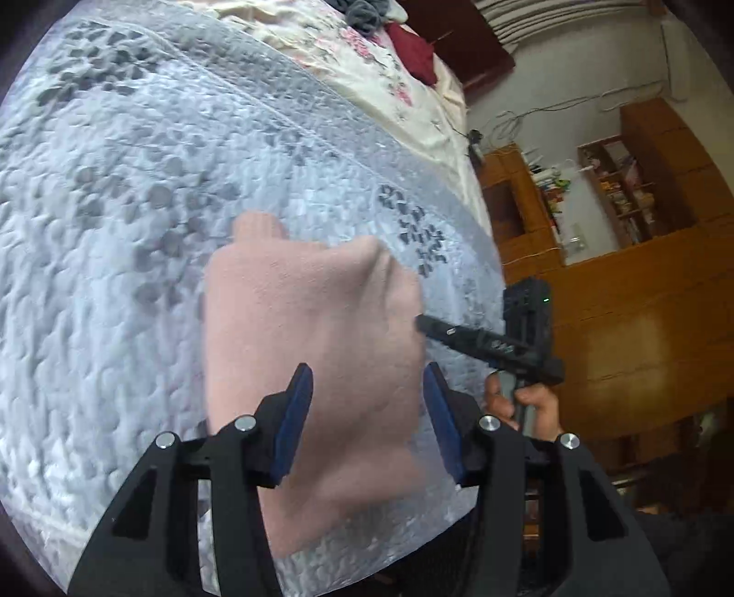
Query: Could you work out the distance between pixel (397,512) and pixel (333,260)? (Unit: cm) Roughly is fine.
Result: 31 centimetres
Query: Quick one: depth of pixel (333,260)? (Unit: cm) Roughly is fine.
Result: 22 centimetres
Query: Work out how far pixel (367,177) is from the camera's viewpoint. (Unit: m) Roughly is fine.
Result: 0.45 metres
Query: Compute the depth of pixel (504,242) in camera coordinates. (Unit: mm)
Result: 1853 millimetres
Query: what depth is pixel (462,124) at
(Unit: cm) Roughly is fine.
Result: 117 centimetres
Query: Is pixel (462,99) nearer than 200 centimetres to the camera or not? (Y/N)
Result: Y
